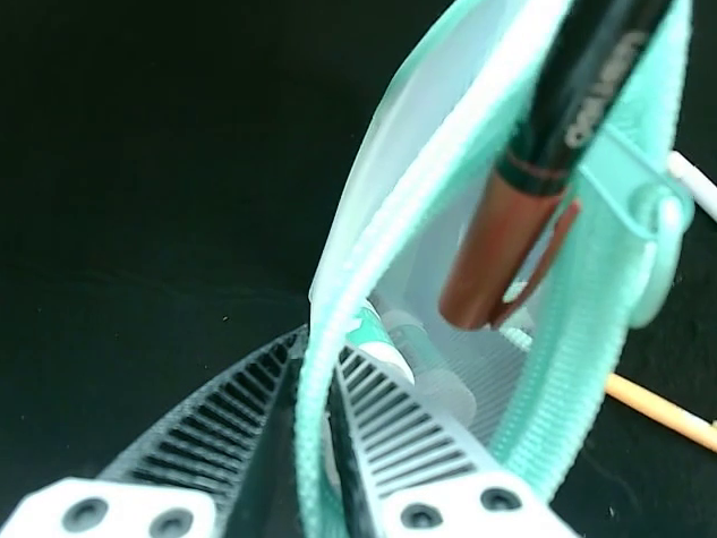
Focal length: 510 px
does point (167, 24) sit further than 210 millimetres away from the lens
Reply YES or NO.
YES

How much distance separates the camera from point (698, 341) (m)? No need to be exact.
About 0.26 metres.

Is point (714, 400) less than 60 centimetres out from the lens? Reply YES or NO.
YES

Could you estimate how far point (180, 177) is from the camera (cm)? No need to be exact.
Close to 27 centimetres.

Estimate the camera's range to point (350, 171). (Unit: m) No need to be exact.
Approximately 0.27 metres.

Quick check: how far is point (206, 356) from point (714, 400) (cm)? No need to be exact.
Looks like 26 centimetres.

